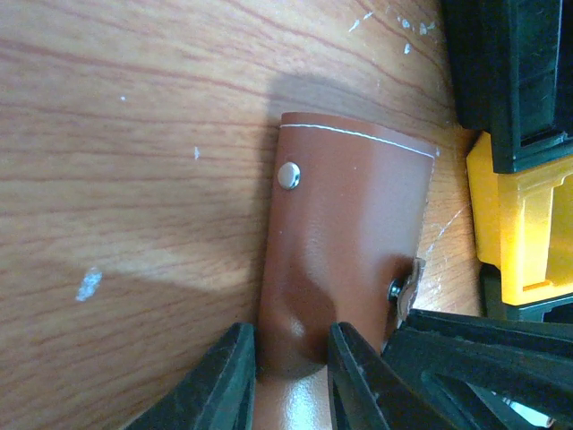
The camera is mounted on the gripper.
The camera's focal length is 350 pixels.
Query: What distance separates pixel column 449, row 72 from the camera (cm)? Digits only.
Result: 16.5
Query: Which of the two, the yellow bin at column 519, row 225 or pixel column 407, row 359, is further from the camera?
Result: yellow bin at column 519, row 225
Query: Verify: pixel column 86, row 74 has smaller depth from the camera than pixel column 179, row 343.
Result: yes
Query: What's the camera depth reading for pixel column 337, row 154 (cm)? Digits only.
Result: 8.2
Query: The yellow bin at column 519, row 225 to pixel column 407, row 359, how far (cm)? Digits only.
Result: 11.5
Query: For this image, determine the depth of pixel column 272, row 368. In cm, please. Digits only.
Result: 8.8
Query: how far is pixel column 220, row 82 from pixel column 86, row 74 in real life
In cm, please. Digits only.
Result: 2.7
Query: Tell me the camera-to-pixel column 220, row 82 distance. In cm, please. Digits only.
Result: 7.6
